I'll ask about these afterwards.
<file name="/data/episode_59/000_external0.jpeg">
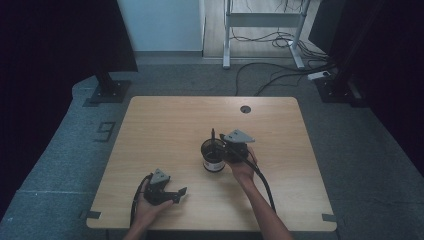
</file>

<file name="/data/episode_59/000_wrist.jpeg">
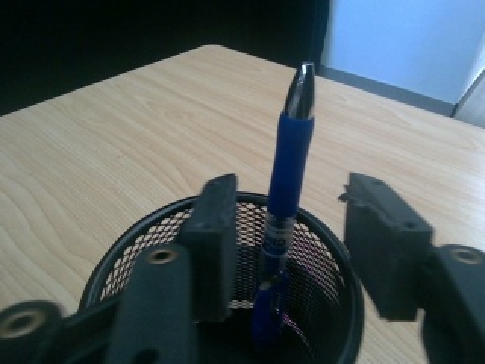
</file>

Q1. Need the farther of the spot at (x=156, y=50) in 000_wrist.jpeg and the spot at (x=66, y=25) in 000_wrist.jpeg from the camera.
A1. the spot at (x=156, y=50) in 000_wrist.jpeg

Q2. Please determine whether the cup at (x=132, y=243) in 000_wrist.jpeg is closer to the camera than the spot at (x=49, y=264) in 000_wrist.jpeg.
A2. yes

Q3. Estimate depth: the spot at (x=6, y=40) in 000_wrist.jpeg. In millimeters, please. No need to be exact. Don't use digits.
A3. nine hundred six millimetres

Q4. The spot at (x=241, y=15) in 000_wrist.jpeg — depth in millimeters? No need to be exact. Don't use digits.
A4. one thousand four hundred thirty-eight millimetres

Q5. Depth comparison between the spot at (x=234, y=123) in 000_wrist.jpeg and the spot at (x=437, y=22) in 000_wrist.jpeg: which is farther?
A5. the spot at (x=437, y=22) in 000_wrist.jpeg

